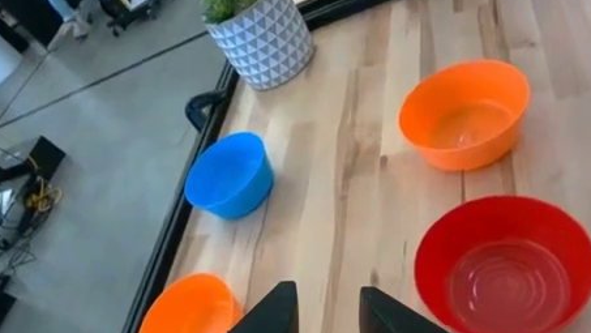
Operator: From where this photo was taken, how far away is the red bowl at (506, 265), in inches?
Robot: Its depth is about 13.4 inches.
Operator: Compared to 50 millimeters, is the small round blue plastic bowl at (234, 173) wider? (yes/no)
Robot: Yes.
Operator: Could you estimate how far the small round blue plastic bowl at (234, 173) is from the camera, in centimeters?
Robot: I'd say 57.7 centimeters.
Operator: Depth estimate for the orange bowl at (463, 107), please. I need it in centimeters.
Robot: 45.5 centimeters or so.
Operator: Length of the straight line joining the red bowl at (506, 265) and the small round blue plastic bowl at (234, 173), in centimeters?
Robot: About 36.2 centimeters.
